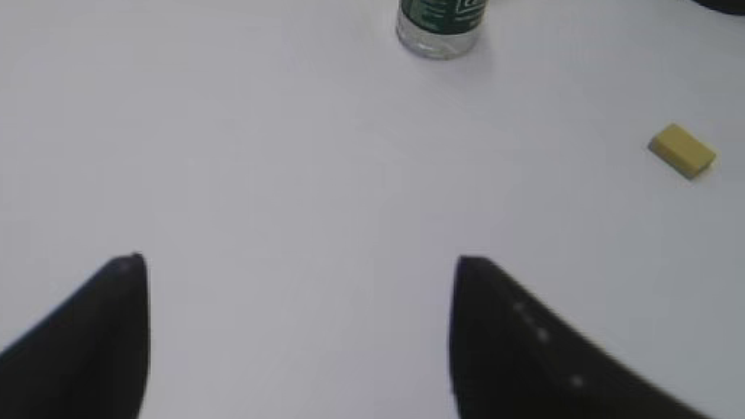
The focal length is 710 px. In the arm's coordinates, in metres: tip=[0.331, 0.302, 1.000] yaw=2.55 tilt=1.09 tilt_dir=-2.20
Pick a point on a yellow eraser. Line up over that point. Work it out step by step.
Yellow eraser: pixel (676, 145)
Where the gripper would land: below the image
Error right in the image ~ 0.260 m
Error up in the image ~ 0.229 m
Image right, in the arm's axes = (cos(yaw), sin(yaw)) = (cos(2.55), sin(2.55)) = (-0.830, 0.558)
Image up, in the arm's axes = (-sin(yaw), cos(yaw)) = (-0.558, -0.830)
Move = error right * image right + error up * image up = 0.260 * (-0.830, 0.558) + 0.229 * (-0.558, -0.830) = (-0.344, -0.045) m
New position = tip + move = (0.331, 0.302) + (-0.344, -0.045) = (-0.013, 0.257) m
Distance to move = sqrt((-0.344)**2 + (-0.045)**2) = 0.347 m
Already lined up (within 0.02 m)? 0.347 >= 0.02, so no
